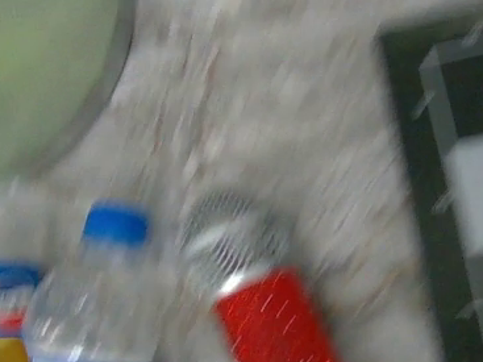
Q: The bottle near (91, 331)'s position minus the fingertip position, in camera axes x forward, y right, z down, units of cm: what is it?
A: [12.7, -7.4, 3.5]
